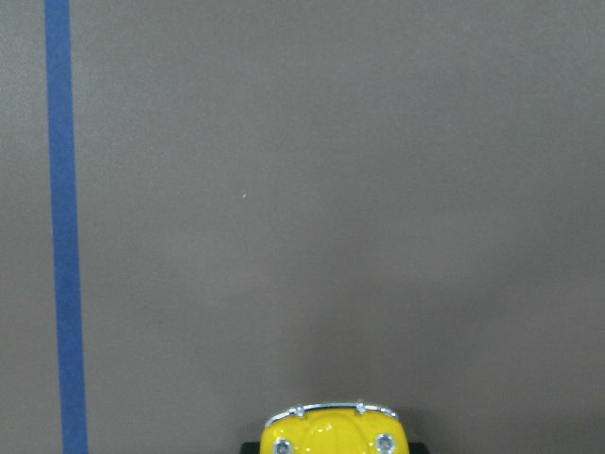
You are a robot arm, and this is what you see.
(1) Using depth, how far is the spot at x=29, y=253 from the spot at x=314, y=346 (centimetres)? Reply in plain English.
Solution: Straight-line distance, the spot at x=29, y=253 to the spot at x=314, y=346: 12.2 cm.
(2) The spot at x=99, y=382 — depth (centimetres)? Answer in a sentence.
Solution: The spot at x=99, y=382 sits 17.8 cm from the camera.
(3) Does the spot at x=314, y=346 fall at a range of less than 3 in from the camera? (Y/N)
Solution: N.
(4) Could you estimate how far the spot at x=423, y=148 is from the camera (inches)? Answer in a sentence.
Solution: The estimated depth of the spot at x=423, y=148 from the camera is 7.1 in.
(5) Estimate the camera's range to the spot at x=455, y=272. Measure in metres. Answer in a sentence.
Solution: The spot at x=455, y=272 sits 0.180 m from the camera.
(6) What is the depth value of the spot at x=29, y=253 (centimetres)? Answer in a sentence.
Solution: The camera is separated from the spot at x=29, y=253 by 17.8 cm.
